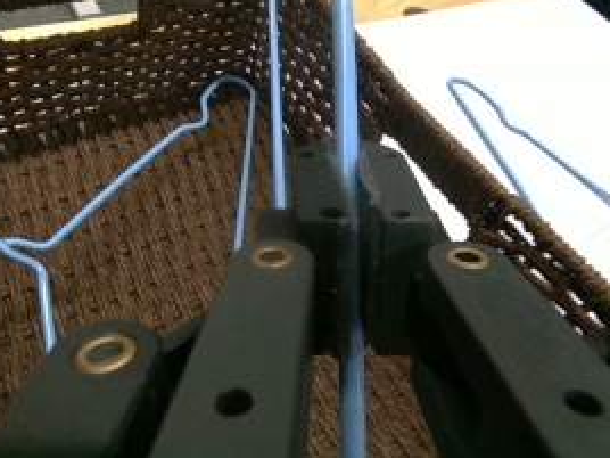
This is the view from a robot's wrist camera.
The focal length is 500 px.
Give the 3D distance separating point x=62, y=80 and point x=287, y=64. (in cm) Roughly is fine. Format: JSON
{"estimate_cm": 15}
How far away from the viewer does point x=155, y=372 sit? (in cm) Roughly is fine. Format: JSON
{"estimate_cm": 6}
What is the distance between point x=85, y=358 and point x=46, y=229, measured point to point? (in cm) Roughly is fine. Format: JSON
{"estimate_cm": 26}
Tell me the distance from the camera to point x=287, y=64. (in cm) Roughly is fine. Format: JSON
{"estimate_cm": 34}
